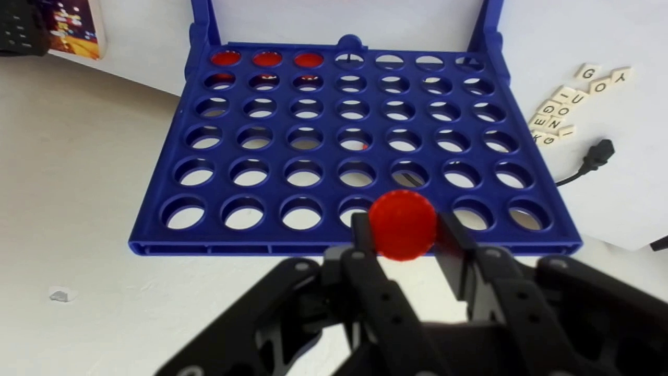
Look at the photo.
Prompt: State how much farther from the camera the point at x=47, y=163 is than the point at x=379, y=131. Answer in inches. Leave out the unit.
Response: 4.2

Prompt: Does the red disc at x=402, y=225 or the point at x=138, y=30 sit farther from the camera?
Response: point at x=138, y=30

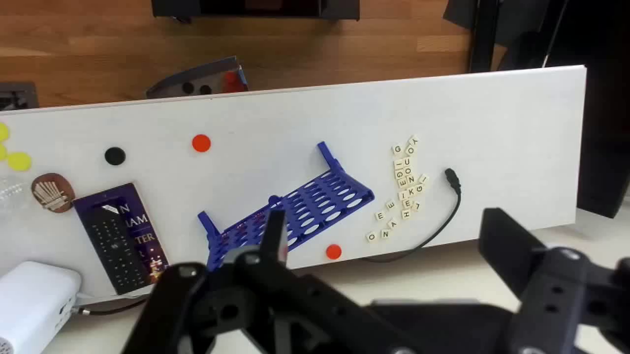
Prompt: State how much farther from the camera the blue gameboard at x=294, y=209 is than the point at x=420, y=306. Answer in inches. Leave out the unit.
Response: 18.5

Prompt: Does the point at x=307, y=108 or the point at x=575, y=324 sit farther from the camera?
Response: point at x=307, y=108

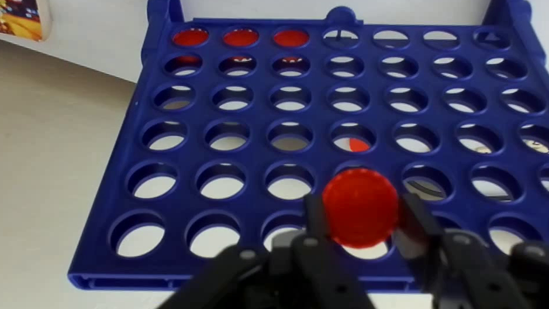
Prompt: State how much farther from the camera the blue gameboard at x=318, y=83 is than the red disc at x=359, y=209. Answer in inches. Leave out the unit.
Response: 3.9

Prompt: Does the point at x=72, y=265 or the point at x=200, y=186 sit farther from the camera?
Response: point at x=200, y=186

